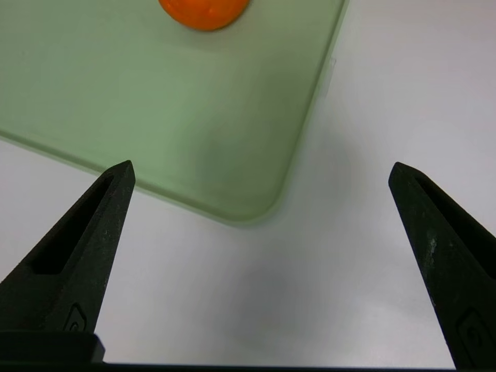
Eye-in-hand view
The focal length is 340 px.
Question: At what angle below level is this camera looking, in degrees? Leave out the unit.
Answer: 76

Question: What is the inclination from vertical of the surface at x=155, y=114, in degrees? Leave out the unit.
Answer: 90

